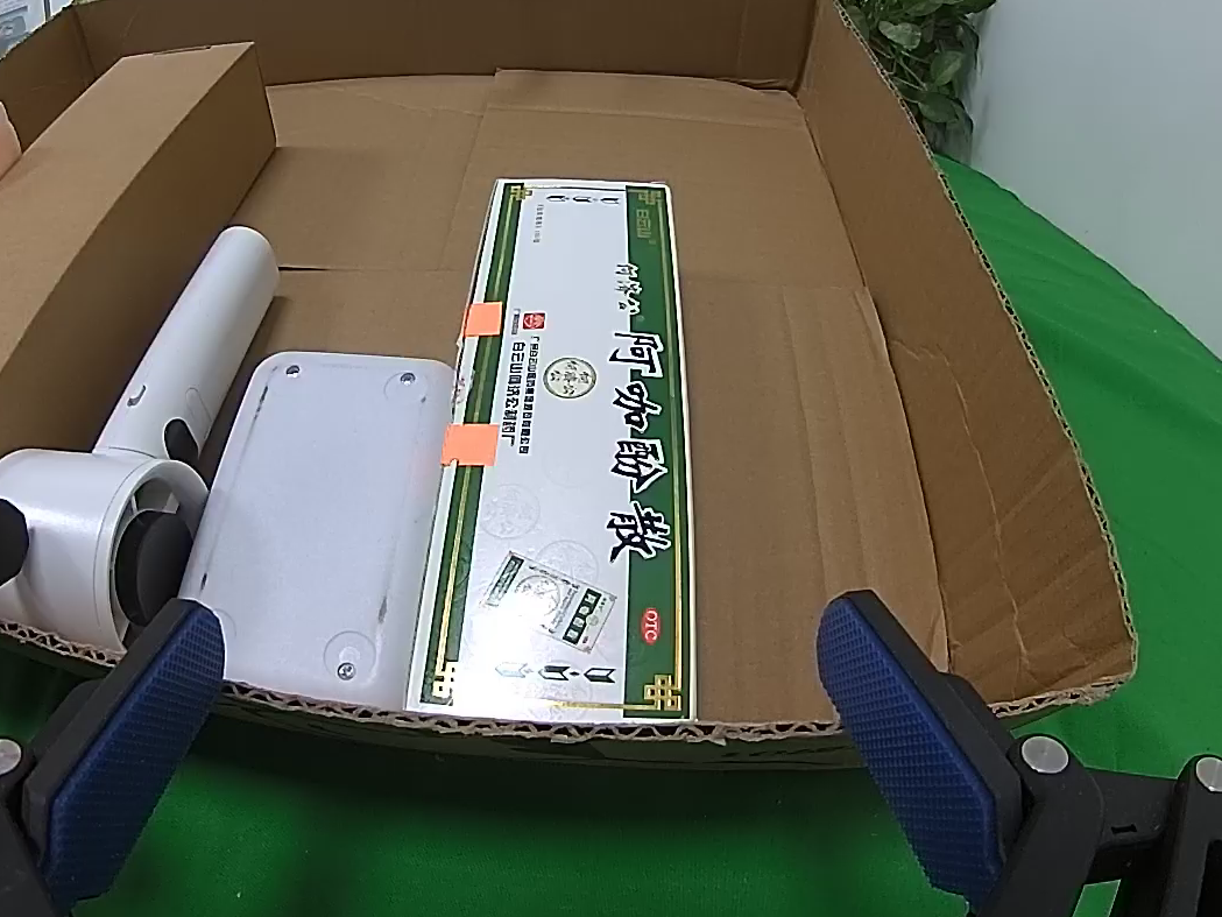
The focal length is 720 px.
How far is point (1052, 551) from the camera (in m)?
0.13
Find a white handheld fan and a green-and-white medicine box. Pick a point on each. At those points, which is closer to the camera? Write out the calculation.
White handheld fan: pixel (110, 505), depth ≈ 14.4 cm
Green-and-white medicine box: pixel (576, 446), depth ≈ 17.3 cm
Compare the depths: 14.4 < 17.3
Closer to the camera: white handheld fan
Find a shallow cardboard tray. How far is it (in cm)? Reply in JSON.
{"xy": [960, 237], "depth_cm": 18.4}
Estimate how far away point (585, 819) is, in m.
0.15
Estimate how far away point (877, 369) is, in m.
0.23
